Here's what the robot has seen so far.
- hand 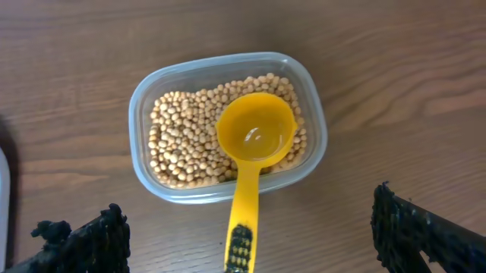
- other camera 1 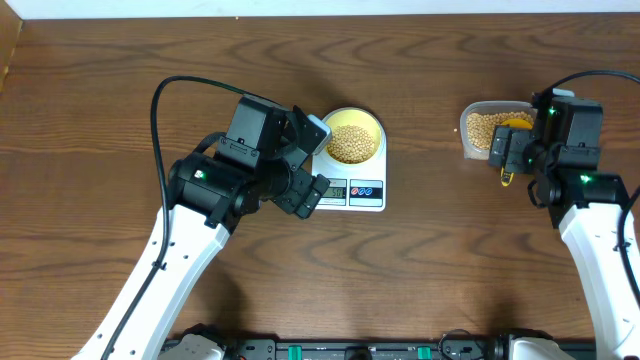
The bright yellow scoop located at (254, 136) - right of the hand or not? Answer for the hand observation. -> Yes.
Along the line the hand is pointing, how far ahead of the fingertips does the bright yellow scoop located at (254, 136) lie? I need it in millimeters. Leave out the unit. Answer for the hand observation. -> 132
